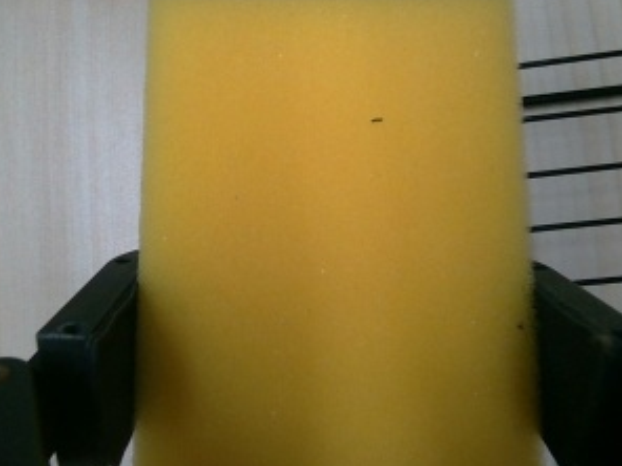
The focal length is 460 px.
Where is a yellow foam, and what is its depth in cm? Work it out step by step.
Pixel: (330, 250)
Endpoints: (141, 241), (526, 241)
Size in the image = 526 - 141 = 385 px
True size ~ 6.0 cm
Distance = focal length * true size / size in the image = 460 * 6.0 / 385 = 7.2 cm
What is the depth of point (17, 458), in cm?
4.8
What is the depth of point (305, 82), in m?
0.070
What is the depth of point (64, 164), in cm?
19.3
